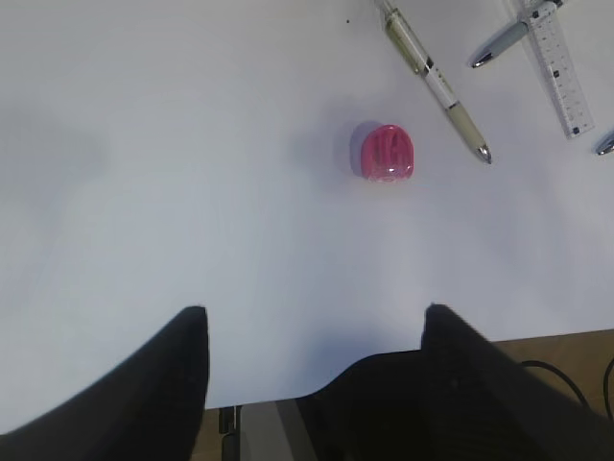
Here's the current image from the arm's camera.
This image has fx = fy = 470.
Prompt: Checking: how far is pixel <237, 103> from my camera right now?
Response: 13.3 in

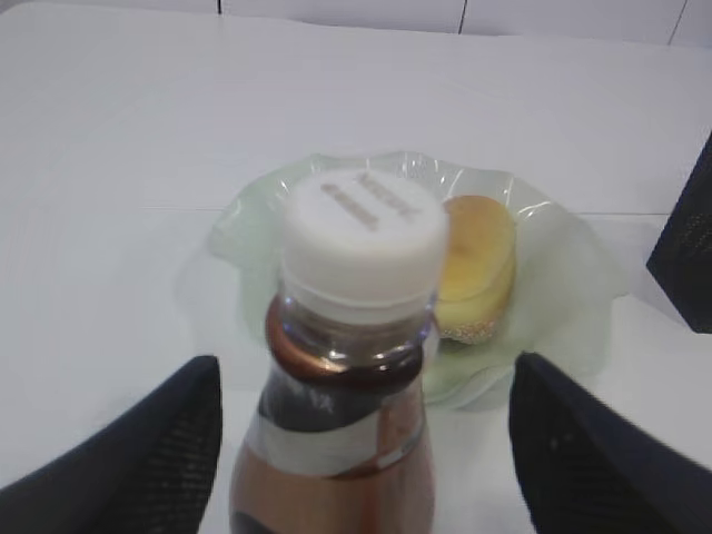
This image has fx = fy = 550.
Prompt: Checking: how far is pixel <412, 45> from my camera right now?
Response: 33.2 in

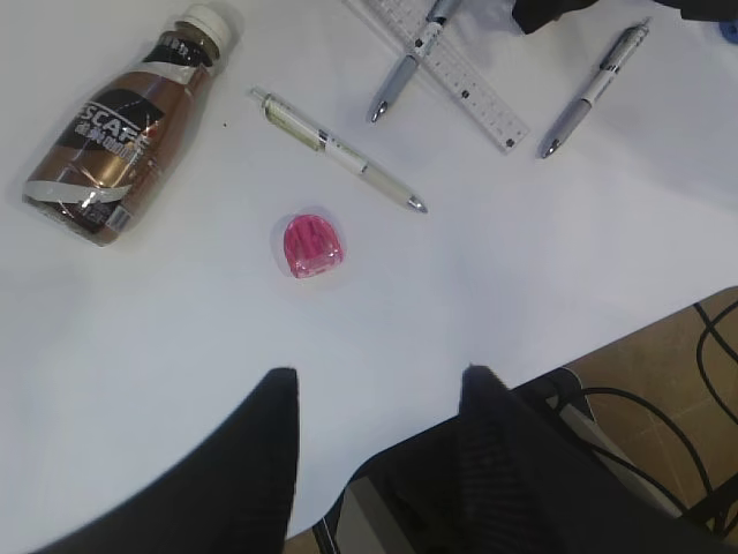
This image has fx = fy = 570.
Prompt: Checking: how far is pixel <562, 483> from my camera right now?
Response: 3.0 in

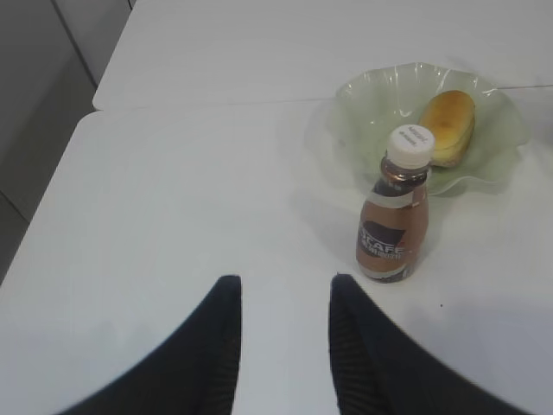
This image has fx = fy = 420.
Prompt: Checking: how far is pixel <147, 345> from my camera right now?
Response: 15.6 in

